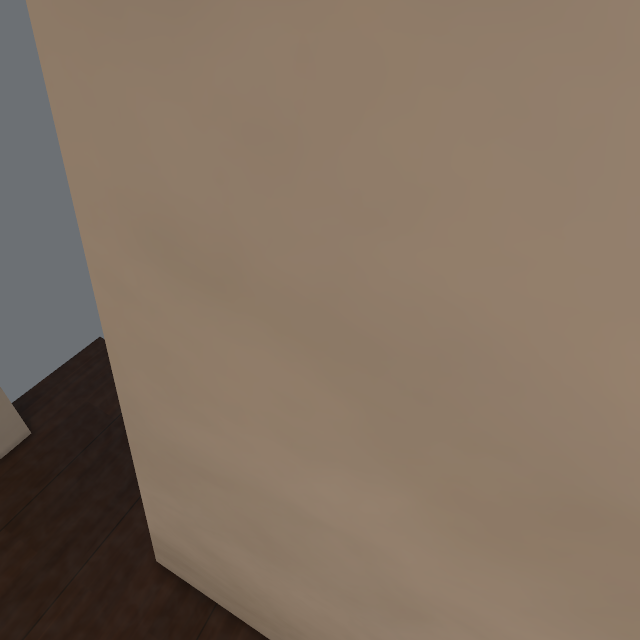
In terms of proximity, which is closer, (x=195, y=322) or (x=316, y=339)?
(x=316, y=339)

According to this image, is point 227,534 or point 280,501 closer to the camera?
point 280,501

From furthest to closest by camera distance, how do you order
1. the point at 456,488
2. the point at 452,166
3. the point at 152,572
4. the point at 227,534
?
the point at 152,572, the point at 227,534, the point at 456,488, the point at 452,166

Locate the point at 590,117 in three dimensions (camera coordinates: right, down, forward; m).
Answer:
(0.081, -0.061, 0.113)

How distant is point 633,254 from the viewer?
0.425ft

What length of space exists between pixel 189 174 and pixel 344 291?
0.100 metres

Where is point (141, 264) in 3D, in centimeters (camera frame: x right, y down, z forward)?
(-12.3, -3.8, 26.0)

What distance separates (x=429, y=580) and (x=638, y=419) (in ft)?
0.979

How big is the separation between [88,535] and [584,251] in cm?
157.4

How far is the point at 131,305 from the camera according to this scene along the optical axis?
300 millimetres

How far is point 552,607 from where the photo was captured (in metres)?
0.300

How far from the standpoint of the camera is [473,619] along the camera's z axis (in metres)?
0.384

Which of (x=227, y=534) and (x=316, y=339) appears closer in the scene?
(x=316, y=339)

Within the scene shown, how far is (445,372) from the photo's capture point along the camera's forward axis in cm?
19.9

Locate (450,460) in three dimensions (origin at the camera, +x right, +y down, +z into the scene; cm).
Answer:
(8.4, 9.1, 24.3)

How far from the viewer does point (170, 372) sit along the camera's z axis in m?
0.342

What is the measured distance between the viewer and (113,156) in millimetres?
209

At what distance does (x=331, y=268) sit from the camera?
190 millimetres

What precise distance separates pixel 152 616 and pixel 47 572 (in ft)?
1.142

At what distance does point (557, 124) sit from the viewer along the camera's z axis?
117mm

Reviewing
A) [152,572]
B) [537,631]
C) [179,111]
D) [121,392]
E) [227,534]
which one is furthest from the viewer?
[152,572]

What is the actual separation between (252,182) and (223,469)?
35.9cm

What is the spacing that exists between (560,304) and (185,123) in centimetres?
18.3
